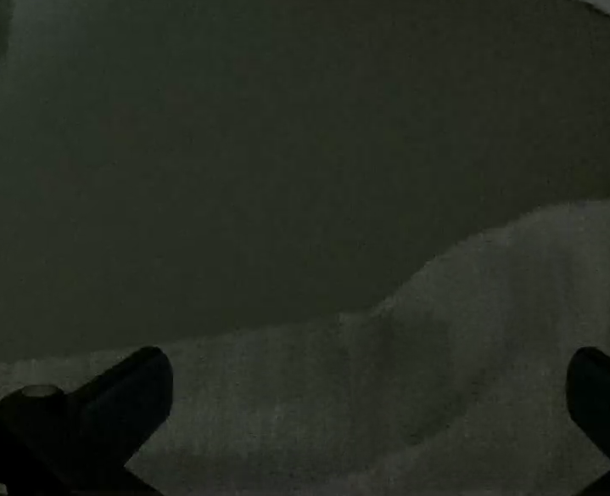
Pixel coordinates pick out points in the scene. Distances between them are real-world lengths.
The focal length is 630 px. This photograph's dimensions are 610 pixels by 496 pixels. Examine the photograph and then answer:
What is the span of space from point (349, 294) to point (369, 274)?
1.0cm

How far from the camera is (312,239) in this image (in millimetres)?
228

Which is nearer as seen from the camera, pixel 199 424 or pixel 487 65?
pixel 199 424

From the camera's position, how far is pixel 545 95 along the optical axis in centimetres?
25.5

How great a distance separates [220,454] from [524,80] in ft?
0.648

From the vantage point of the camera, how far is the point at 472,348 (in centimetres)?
20.7

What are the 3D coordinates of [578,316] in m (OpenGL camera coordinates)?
(0.096, -0.025, -0.209)

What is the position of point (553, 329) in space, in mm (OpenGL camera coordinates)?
(86, -29, -207)

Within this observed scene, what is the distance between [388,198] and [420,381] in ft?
0.233

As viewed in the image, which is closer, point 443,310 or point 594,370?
point 594,370

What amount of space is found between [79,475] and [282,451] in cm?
12.5

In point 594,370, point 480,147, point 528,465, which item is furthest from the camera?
point 480,147

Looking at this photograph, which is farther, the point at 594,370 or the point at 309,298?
the point at 309,298

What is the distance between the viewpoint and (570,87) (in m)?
0.256

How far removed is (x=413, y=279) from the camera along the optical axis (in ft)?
0.724

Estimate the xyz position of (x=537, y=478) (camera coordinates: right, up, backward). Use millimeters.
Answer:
(72, -75, -183)

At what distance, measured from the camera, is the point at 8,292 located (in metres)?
0.221

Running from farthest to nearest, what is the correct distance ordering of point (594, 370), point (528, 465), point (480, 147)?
point (480, 147)
point (528, 465)
point (594, 370)

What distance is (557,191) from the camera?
23.4 cm

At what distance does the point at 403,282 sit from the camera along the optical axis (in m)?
0.220

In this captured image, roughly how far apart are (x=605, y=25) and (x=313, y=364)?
21.2 cm

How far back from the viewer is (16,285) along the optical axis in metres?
0.222

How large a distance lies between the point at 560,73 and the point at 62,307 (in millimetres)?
229
